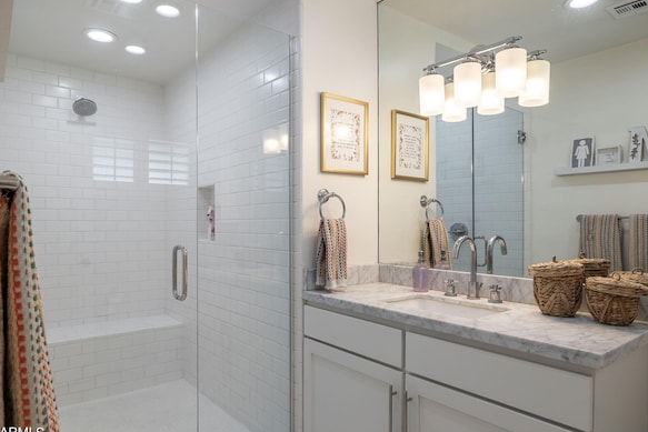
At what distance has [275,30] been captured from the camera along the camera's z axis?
7.44 ft

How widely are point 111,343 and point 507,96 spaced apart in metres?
2.50

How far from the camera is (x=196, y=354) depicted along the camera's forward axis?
7.81 ft

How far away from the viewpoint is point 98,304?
7.69ft

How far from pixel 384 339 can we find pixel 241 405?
3.67 feet

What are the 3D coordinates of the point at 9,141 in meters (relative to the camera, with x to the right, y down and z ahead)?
(-1.54, -0.37, 1.98)

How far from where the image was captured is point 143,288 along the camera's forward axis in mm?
2430

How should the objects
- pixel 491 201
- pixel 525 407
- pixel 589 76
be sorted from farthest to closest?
pixel 491 201 → pixel 589 76 → pixel 525 407

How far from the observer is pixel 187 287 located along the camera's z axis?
7.82 feet

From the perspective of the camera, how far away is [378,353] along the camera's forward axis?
1.74 meters

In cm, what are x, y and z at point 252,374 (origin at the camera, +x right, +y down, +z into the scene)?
(-41, 91, 232)

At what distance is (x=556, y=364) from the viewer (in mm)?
1231

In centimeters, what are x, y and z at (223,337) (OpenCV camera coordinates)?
(-59, 71, 238)

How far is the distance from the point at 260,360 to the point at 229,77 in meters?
1.67

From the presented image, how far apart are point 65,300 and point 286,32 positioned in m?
1.90

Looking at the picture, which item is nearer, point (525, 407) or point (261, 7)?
point (525, 407)

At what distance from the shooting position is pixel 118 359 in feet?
7.65

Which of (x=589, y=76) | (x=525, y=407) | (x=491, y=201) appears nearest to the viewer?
(x=525, y=407)

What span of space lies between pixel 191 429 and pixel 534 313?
185 cm

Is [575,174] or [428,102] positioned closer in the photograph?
[575,174]

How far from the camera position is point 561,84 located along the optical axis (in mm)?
1766

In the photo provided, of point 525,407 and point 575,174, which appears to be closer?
point 525,407

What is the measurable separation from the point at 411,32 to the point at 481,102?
0.68m
